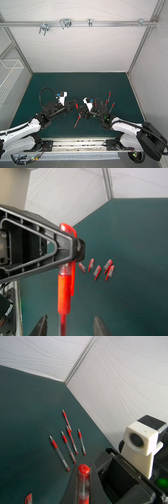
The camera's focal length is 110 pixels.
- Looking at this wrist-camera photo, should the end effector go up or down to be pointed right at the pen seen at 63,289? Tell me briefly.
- Shift up.
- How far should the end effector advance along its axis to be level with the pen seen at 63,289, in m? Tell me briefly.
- 0.006 m or so.
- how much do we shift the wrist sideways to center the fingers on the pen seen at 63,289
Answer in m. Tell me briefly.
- Just about 0.004 m left.
